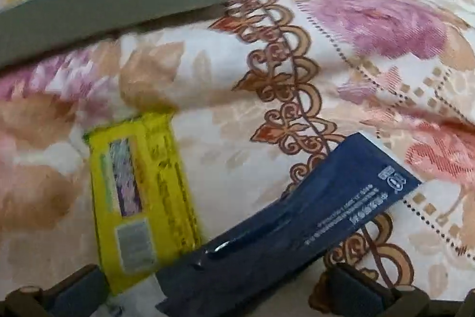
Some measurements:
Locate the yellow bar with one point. (143, 201)
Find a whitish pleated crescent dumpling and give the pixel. There isn't a whitish pleated crescent dumpling in this view.
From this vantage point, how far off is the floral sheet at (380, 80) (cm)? 19.0cm
